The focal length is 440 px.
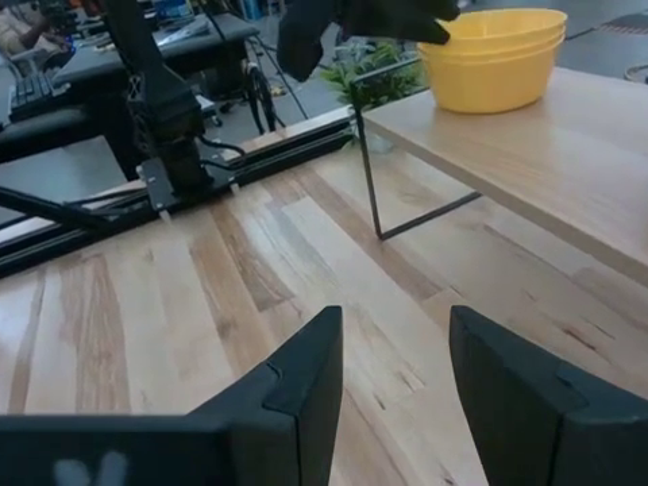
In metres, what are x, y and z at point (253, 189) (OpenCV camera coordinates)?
(-0.106, -0.080, 0.673)

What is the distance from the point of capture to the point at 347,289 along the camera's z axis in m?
0.444

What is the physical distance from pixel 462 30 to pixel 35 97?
1.092 metres

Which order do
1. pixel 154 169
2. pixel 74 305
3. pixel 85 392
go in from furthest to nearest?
1. pixel 154 169
2. pixel 74 305
3. pixel 85 392

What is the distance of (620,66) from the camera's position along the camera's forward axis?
308.1cm

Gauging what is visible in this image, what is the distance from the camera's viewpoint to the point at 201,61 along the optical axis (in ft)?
3.602

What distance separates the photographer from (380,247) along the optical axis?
1.604ft

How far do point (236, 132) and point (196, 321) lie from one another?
235.6cm

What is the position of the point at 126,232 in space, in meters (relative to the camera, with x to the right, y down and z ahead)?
(-0.281, -0.014, 0.645)

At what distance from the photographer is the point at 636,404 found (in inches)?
2.27

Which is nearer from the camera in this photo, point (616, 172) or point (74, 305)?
point (616, 172)

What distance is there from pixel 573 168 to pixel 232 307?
33.8cm

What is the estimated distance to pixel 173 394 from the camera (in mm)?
384

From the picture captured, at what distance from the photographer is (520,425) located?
0.067m

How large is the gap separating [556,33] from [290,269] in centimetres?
33.2

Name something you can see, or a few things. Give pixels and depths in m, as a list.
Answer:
- shelf (569,150): 0.286 m
- yellow bowls (494,56): 0.320 m

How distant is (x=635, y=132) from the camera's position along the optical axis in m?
0.287

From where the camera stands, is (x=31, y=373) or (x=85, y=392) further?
(x=31, y=373)
